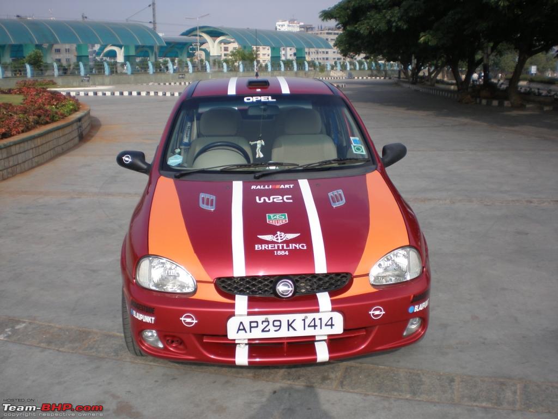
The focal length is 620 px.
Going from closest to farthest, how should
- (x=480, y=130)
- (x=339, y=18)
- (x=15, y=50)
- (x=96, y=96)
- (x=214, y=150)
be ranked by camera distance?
1. (x=214, y=150)
2. (x=480, y=130)
3. (x=339, y=18)
4. (x=96, y=96)
5. (x=15, y=50)

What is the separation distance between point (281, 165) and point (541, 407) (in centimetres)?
219

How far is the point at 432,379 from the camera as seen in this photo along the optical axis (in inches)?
136

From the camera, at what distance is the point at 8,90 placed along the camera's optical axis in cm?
2050

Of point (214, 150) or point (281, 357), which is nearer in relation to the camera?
point (281, 357)

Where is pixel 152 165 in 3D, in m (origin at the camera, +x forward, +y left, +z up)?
(4.41, 0.90, 0.31)

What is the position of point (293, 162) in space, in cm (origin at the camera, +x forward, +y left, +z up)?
(441, -10, 33)

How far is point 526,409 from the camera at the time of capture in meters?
3.12

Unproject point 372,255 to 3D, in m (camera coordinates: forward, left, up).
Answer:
(3.34, -0.50, -0.24)

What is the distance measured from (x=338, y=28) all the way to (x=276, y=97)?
95.9 feet

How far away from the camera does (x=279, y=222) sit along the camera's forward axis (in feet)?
11.6

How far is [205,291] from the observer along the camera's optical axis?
3.18 m

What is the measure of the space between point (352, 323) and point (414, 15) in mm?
19217

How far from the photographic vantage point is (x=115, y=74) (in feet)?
167

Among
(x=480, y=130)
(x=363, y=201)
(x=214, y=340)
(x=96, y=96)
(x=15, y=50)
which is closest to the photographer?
(x=214, y=340)

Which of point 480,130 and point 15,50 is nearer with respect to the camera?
point 480,130

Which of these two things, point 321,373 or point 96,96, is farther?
point 96,96

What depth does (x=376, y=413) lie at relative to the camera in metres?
3.13

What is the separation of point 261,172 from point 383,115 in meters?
16.2

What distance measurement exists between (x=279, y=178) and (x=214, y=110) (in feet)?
3.48

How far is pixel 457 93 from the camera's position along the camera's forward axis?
28.6 m

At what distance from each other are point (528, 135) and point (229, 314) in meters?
12.5

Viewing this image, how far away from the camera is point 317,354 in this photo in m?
3.21
